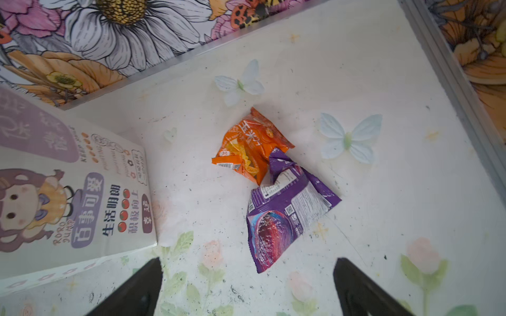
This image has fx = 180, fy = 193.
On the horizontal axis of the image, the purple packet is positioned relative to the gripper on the right.
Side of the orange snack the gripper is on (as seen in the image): left
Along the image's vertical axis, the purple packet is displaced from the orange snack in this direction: down.
